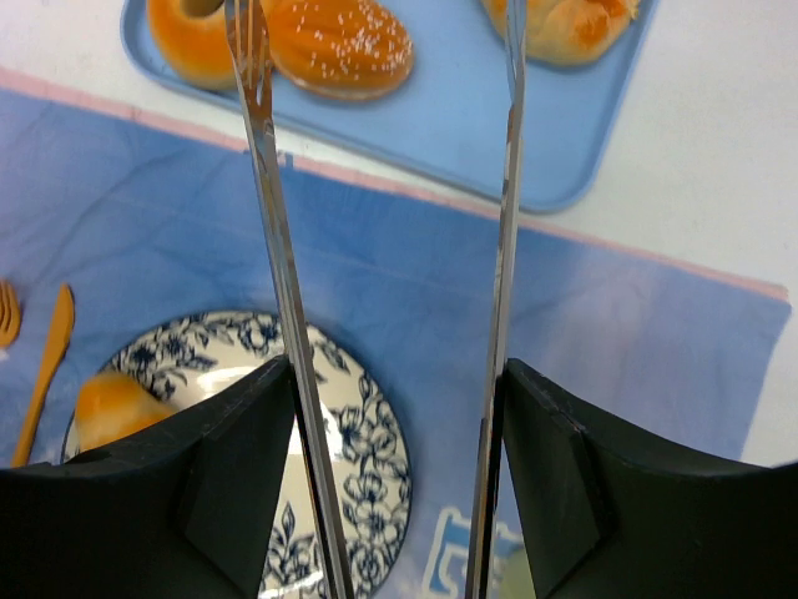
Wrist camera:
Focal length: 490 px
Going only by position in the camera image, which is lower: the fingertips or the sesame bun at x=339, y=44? the fingertips
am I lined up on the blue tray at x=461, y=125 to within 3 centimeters no
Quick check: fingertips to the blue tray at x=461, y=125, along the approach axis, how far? 7.9 inches
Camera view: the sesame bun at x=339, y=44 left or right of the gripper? left
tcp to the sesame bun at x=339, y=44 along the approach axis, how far 7.4 inches
